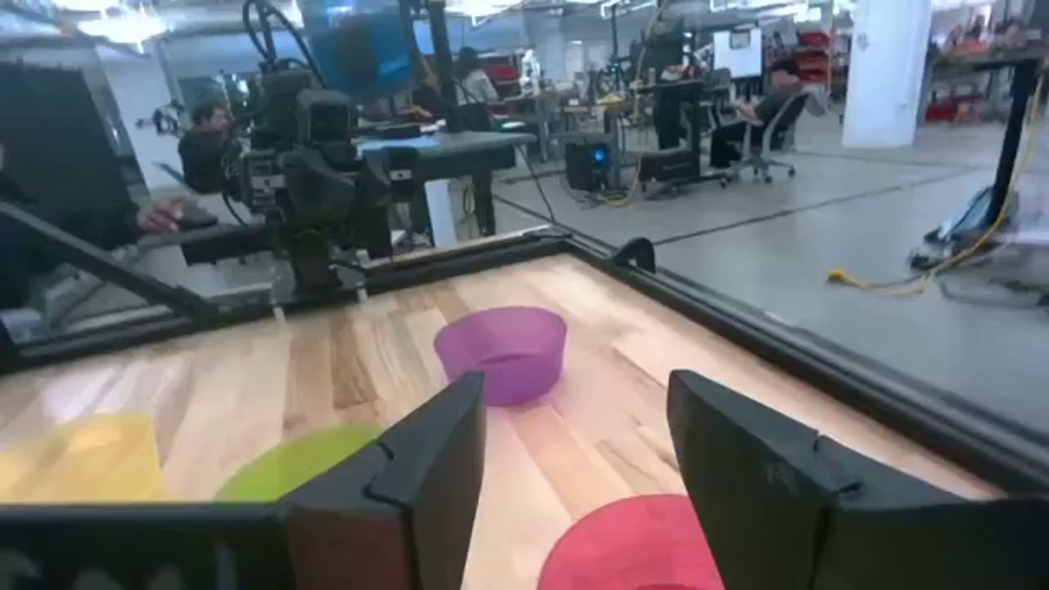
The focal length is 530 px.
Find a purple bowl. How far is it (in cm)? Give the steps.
Position in the image: (504, 341)
Edge pixels: (440, 356), (563, 356)
Apparent size = 563 - 440 = 123 px
Real size ~ 11.6 cm
Distance from the camera = focal length * real size / apparent size = 530 * 11.6 / 123 = 50.0 cm
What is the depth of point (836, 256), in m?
2.877
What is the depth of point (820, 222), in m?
3.422
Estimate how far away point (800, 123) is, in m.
4.732
